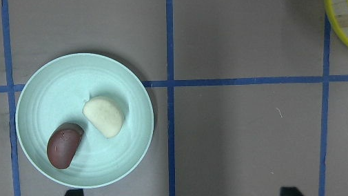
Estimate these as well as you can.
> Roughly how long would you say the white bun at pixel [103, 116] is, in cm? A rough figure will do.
6 cm.
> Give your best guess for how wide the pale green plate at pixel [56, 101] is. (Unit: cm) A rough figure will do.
20 cm.
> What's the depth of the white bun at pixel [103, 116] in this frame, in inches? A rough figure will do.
18 in.
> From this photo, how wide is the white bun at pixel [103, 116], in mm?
42 mm.
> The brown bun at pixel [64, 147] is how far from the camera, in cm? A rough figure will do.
45 cm.
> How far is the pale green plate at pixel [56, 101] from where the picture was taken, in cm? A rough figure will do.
48 cm.
